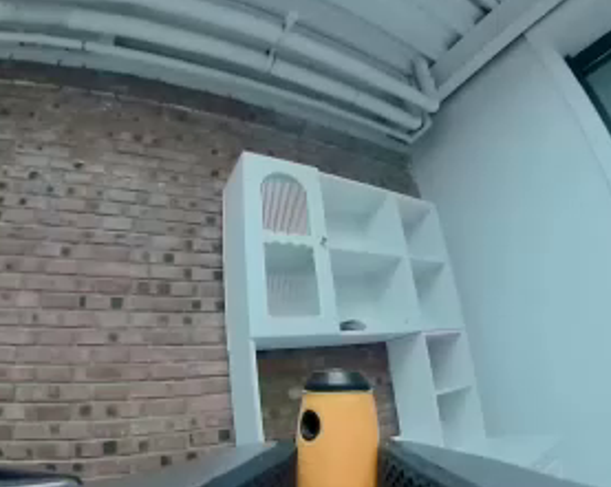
- Has the spot at pixel (298, 210) got more than 84 centimetres of space between it and the camera?
- Yes.
- For the spot at pixel (67, 254) and the spot at pixel (526, 375), whose distance to the camera is larger?
- The spot at pixel (526, 375).
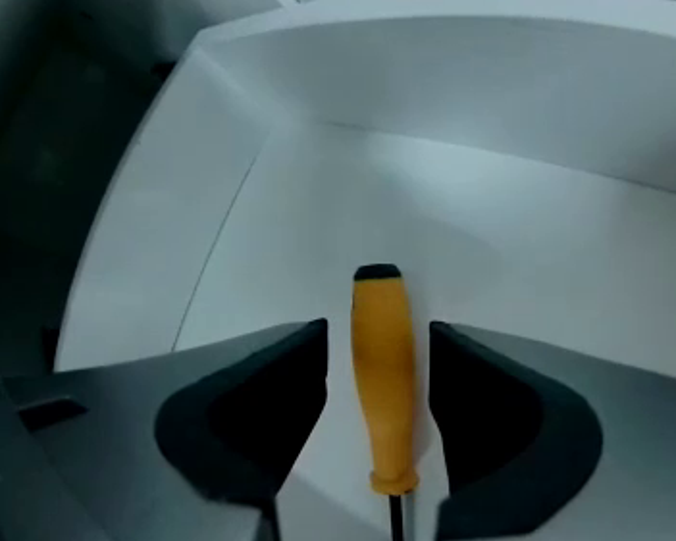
- Has the spot at pixel (507, 95) got more than 6 centimetres of space between it and the camera?
- Yes.
- For the open white drawer at (555, 247) and the spot at pixel (363, 189), whose distance to the camera is larger?
- The spot at pixel (363, 189).
